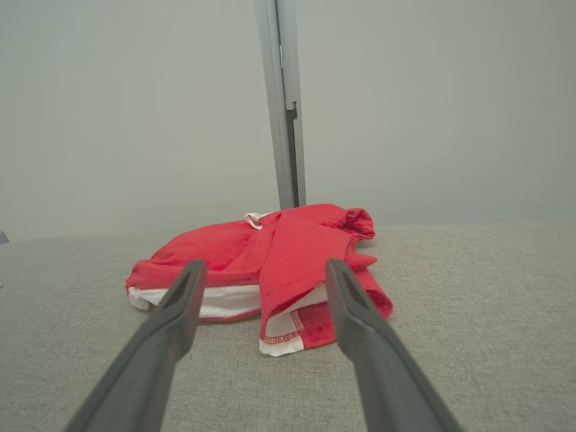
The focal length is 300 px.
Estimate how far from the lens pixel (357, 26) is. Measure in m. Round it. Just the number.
0.56
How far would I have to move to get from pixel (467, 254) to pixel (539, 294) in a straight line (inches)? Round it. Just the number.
3
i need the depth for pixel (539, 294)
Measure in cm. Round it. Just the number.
24
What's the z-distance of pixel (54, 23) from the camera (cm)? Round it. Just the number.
61
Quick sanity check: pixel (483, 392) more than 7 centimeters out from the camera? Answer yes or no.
Yes.
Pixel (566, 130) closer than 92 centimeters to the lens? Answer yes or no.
Yes.
